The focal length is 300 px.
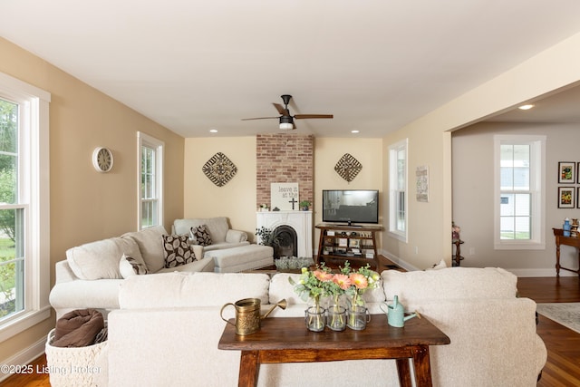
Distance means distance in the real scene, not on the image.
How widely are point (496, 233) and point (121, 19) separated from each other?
542 cm

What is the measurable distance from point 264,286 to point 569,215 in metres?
5.46

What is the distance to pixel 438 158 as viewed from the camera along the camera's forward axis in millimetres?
4117

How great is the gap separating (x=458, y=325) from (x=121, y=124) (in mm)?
4106

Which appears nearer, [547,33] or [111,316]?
[111,316]

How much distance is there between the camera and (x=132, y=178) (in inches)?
159

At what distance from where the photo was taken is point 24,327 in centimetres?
231

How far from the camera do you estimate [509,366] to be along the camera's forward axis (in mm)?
1641

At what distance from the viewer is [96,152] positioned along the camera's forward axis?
3219mm

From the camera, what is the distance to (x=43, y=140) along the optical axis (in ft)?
8.25

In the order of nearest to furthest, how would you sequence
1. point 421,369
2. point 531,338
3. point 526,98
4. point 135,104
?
1. point 421,369
2. point 531,338
3. point 526,98
4. point 135,104

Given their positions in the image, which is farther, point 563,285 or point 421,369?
point 563,285

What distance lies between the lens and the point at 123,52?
7.91ft

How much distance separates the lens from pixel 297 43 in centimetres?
229

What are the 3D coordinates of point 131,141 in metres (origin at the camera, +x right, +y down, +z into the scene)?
(-2.16, -0.71, 4.05)

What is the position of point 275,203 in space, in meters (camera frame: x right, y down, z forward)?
(-0.28, 0.20, 5.88)

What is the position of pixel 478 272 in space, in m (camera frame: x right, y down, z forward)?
(1.13, 0.47, 1.78)

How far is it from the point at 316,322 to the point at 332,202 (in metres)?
4.55

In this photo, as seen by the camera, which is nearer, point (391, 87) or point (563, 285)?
point (391, 87)

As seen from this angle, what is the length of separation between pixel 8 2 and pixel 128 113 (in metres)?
2.21

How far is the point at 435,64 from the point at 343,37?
3.37 feet

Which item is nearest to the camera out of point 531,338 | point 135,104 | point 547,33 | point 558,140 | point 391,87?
point 531,338

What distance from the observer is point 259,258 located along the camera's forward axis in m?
5.00
